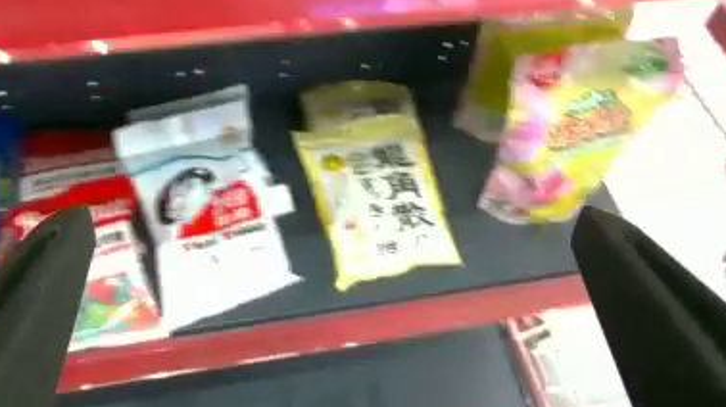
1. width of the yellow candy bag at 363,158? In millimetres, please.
The yellow candy bag at 363,158: about 135 mm.
